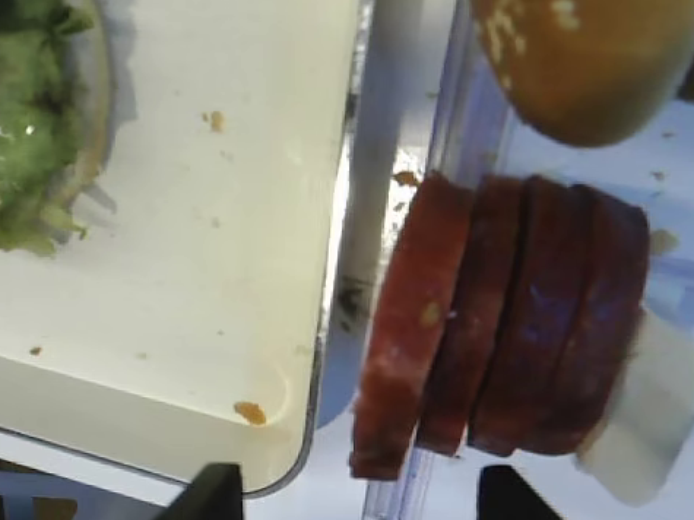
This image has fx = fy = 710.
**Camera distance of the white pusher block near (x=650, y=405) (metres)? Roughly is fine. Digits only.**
0.14

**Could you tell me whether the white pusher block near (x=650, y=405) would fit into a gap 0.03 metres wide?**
Yes

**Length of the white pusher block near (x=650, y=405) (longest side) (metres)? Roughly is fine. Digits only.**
0.04

